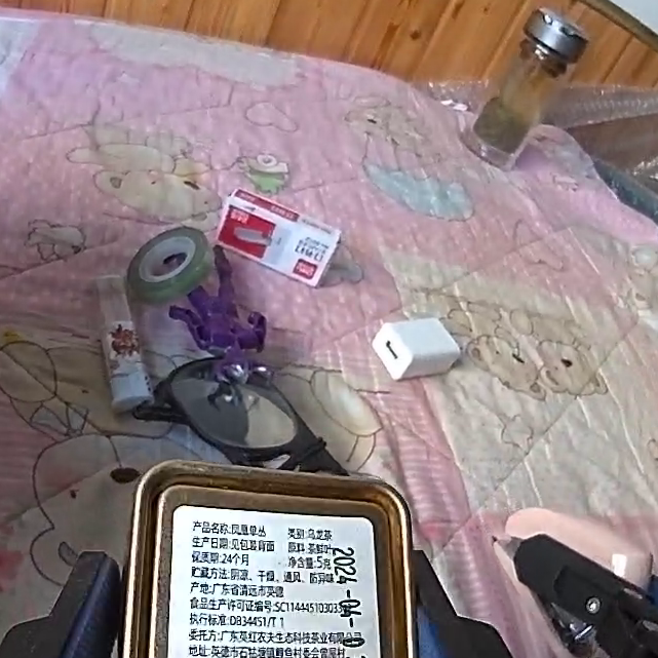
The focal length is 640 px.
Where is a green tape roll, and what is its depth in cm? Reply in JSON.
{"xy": [168, 259], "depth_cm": 34.7}
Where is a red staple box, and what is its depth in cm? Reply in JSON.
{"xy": [276, 235], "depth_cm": 36.4}
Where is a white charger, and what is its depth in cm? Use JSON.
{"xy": [417, 348], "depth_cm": 34.9}
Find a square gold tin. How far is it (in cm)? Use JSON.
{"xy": [266, 613], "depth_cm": 9.2}
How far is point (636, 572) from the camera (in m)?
0.18
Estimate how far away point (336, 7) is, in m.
0.60
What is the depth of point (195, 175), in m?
0.42
